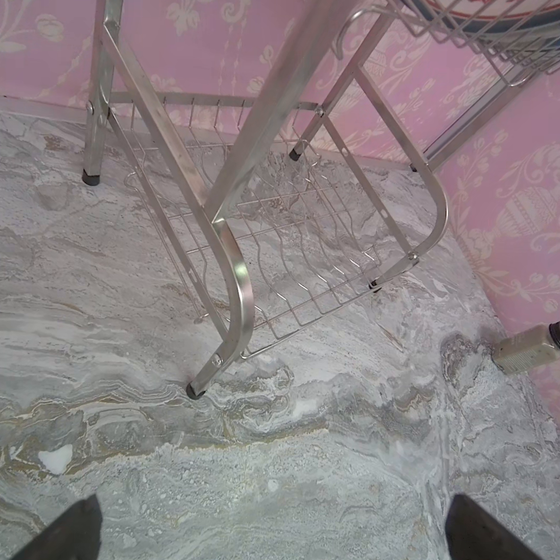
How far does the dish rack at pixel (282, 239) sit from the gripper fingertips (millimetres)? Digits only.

402

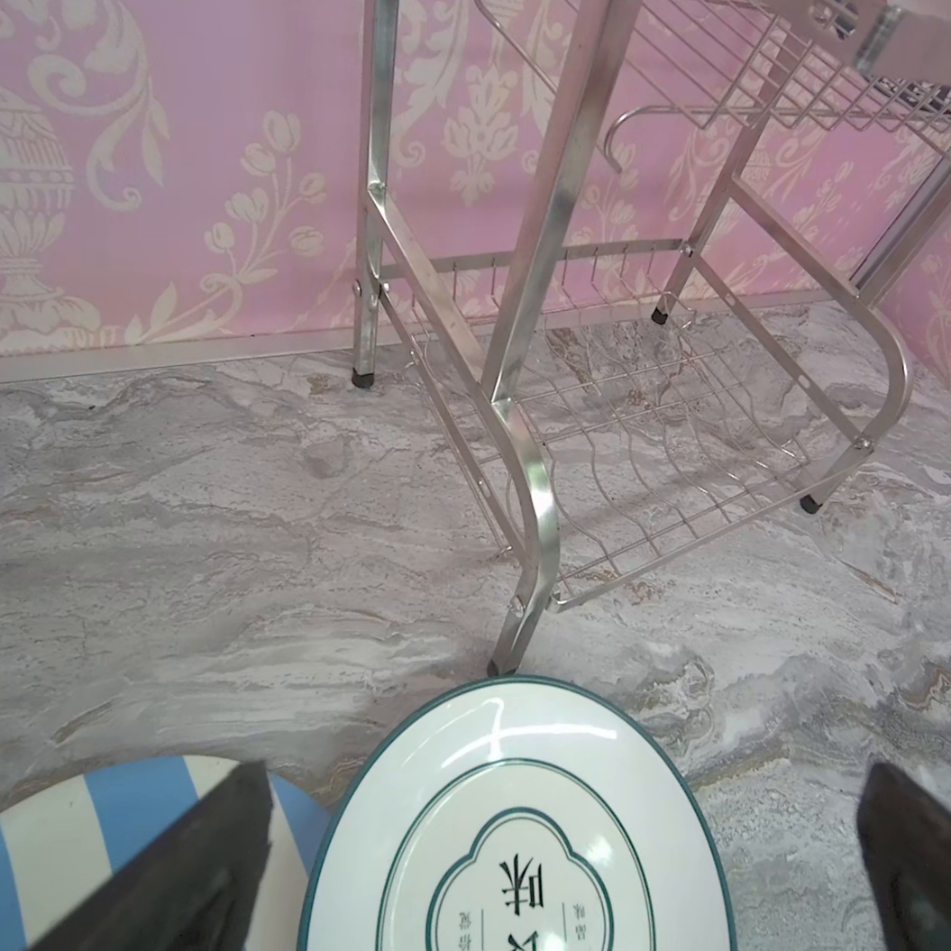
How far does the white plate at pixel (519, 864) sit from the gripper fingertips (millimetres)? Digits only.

251

